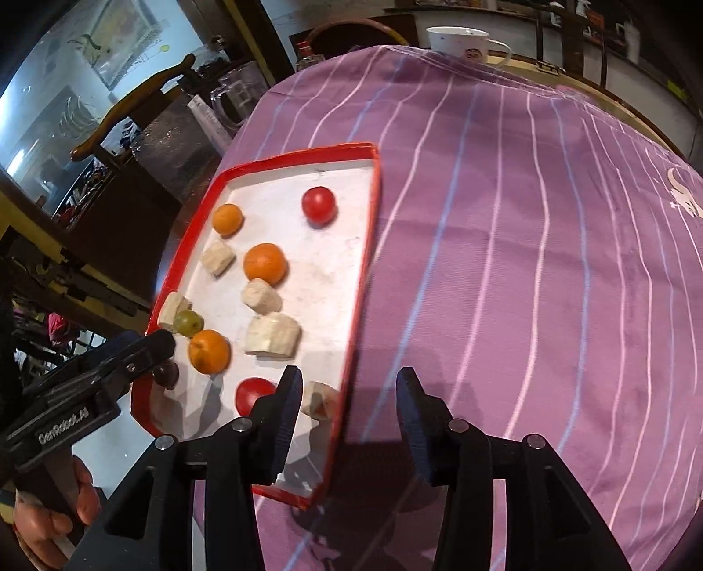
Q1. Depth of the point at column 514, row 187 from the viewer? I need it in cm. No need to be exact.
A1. I'd say 20 centimetres.

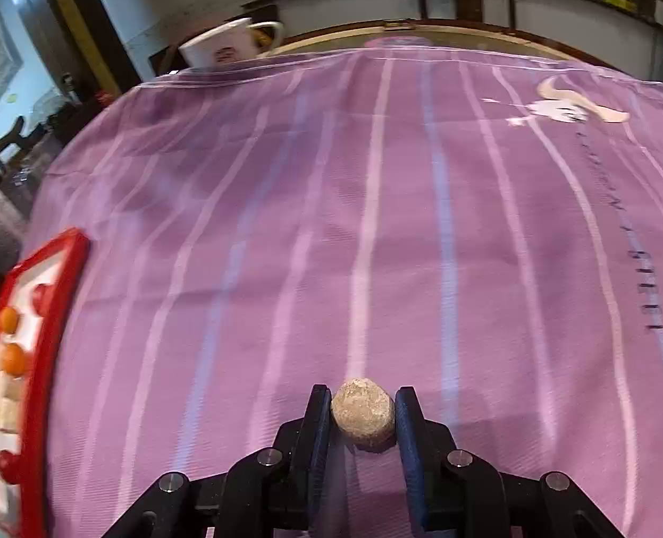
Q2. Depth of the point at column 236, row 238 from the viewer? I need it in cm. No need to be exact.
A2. I'd say 21 centimetres.

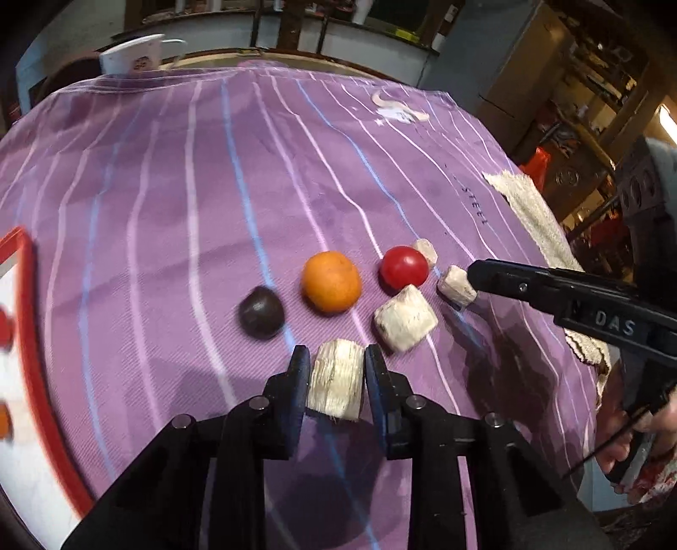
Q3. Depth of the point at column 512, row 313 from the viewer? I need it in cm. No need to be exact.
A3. I'd say 20 centimetres.

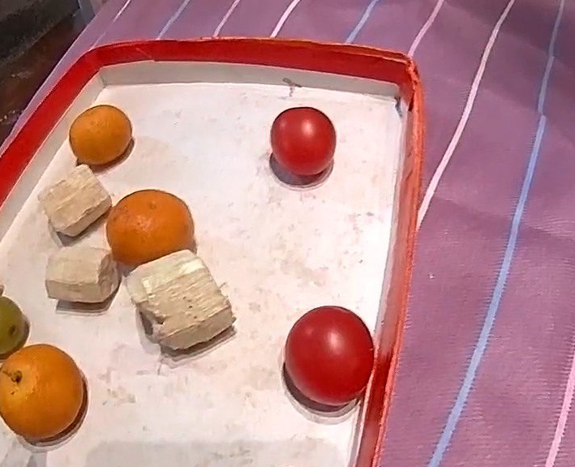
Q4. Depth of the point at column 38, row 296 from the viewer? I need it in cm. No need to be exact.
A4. I'd say 21 centimetres.

